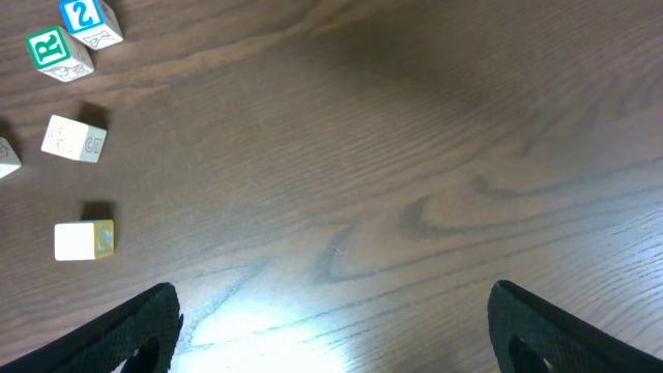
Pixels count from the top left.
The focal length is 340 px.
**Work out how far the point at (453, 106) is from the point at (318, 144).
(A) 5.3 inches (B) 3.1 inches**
A

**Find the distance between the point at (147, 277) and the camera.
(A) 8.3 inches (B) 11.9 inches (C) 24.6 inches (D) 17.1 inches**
B

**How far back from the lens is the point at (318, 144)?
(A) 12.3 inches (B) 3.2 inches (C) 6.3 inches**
A

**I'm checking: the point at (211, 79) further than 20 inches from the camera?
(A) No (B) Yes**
A

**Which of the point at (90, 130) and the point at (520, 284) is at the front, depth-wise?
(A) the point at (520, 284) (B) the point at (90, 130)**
B

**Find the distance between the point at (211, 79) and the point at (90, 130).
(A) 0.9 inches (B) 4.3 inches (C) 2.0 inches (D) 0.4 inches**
B

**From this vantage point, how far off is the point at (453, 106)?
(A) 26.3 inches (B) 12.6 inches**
B

